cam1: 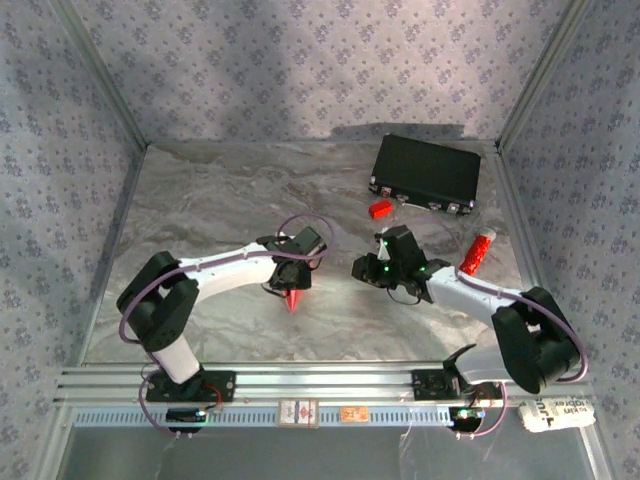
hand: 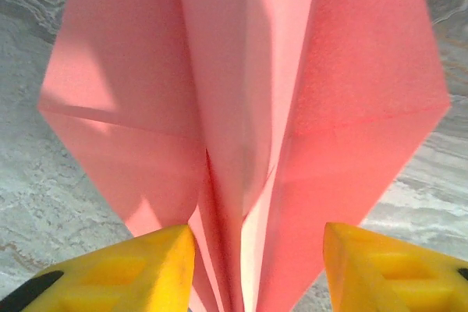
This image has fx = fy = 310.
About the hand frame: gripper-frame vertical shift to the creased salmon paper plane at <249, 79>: Up 0.04 m
